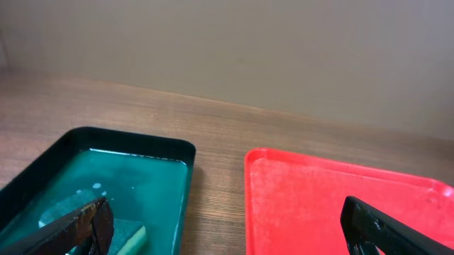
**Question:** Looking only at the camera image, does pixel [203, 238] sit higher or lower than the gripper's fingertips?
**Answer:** lower

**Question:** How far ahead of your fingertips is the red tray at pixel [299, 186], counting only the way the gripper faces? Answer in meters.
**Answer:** approximately 0.223 meters

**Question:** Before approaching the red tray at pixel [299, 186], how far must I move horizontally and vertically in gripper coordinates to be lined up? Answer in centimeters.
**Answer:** right 11.6 centimeters, then down 17.8 centimeters

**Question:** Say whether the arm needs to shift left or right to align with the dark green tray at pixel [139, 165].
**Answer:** left

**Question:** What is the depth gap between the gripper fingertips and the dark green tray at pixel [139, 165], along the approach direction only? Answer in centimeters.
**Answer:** approximately 21.5 centimeters

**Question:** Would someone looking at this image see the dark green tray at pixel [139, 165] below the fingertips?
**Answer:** no

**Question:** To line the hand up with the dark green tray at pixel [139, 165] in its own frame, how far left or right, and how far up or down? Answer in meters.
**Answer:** left 0.133 meters, then down 0.131 meters

